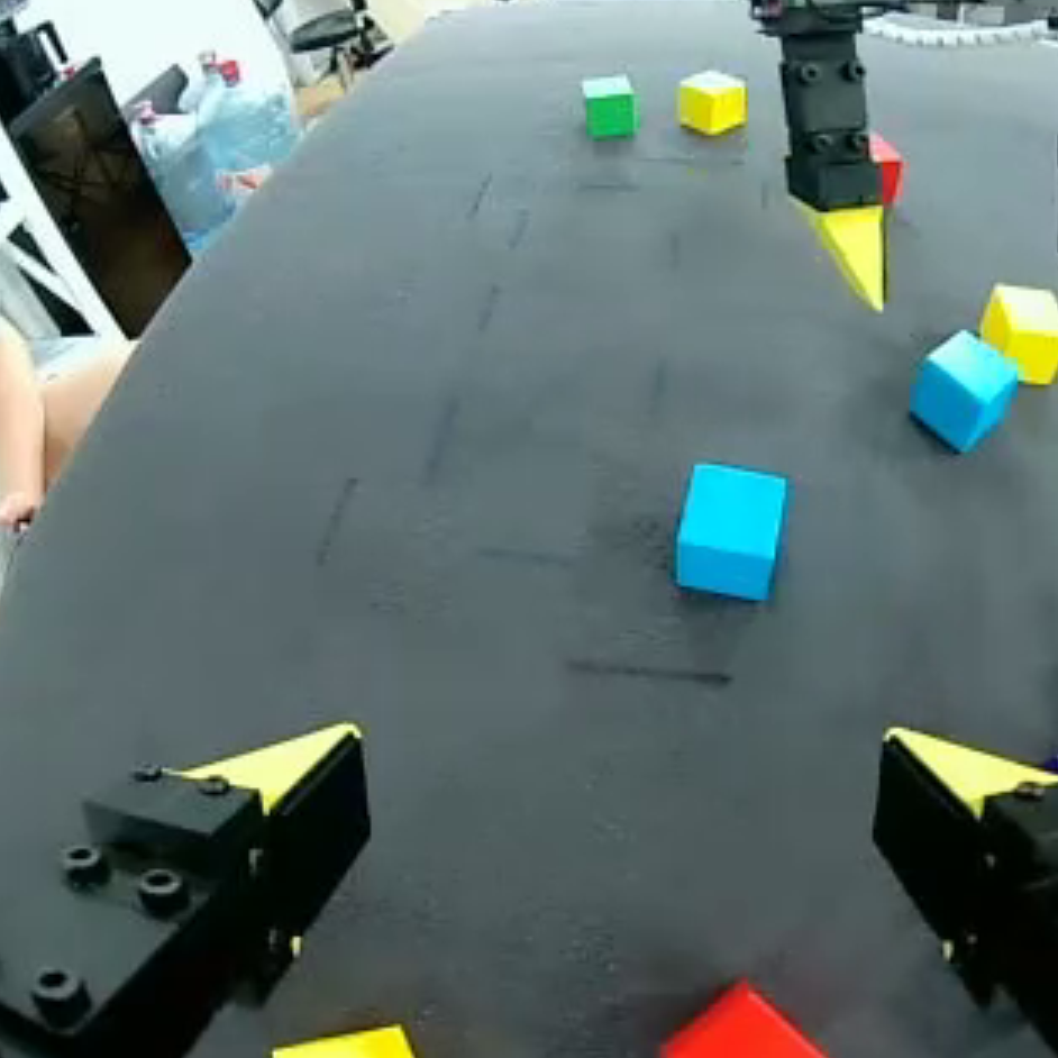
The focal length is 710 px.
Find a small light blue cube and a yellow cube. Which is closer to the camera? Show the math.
Small light blue cube: pixel (732, 507), depth ≈ 21.8 cm
Yellow cube: pixel (1025, 321), depth ≈ 25.7 cm
Depths: 21.8 < 25.7
Closer: small light blue cube
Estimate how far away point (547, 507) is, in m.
0.258
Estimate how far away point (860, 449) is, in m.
0.263
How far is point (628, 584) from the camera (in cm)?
23.7
